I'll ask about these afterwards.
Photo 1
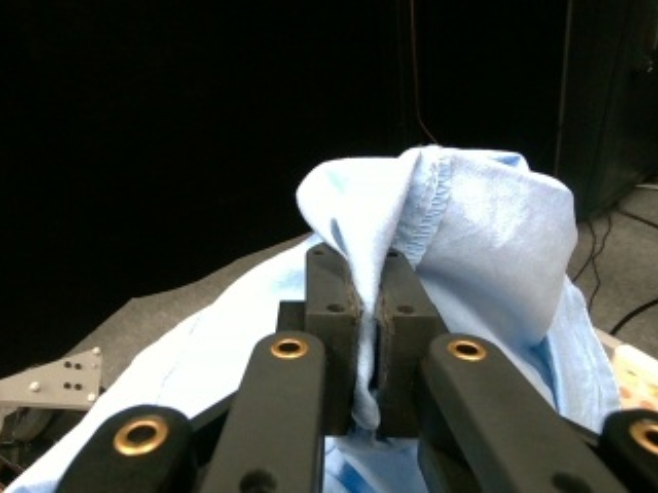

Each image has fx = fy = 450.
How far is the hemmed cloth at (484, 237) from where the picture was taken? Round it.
13 centimeters
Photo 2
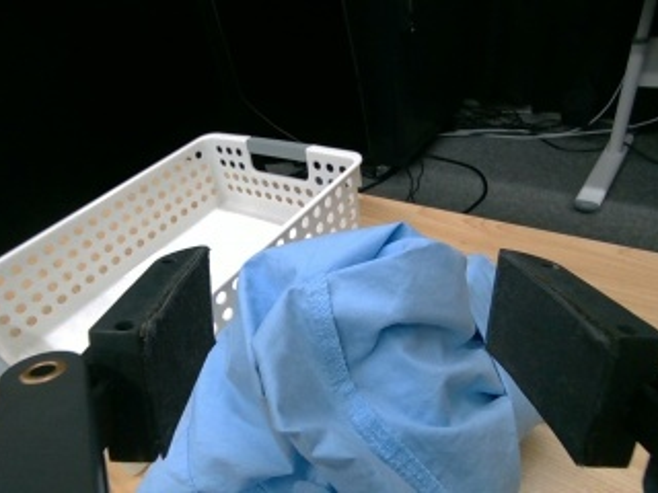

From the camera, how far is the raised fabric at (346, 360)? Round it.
19 centimeters
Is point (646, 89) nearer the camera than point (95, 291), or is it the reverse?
Point (95, 291)
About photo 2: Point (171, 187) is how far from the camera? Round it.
46 centimeters
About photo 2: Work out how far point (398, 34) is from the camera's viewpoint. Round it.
133 centimeters
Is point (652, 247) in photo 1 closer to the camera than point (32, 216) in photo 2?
No
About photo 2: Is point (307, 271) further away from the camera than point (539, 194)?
No
